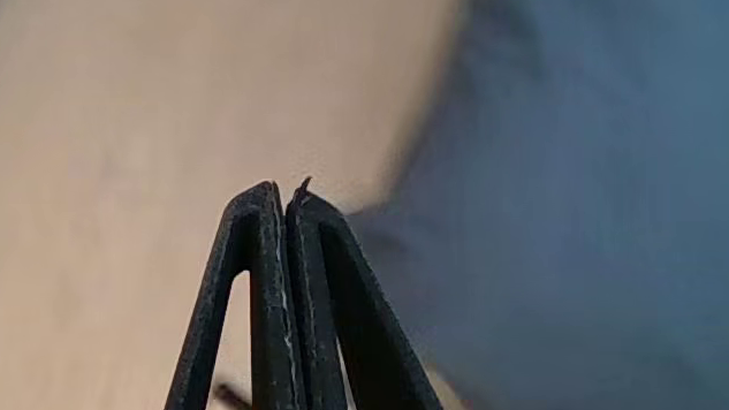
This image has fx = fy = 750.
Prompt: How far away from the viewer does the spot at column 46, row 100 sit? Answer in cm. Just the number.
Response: 110.9

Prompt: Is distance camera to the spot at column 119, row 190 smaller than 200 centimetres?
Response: yes

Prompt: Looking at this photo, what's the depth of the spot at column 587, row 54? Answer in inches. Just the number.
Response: 15.6

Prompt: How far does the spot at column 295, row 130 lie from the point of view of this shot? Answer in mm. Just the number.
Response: 1057

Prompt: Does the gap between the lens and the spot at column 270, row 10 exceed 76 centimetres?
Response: yes

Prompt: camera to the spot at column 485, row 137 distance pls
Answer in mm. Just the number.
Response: 401

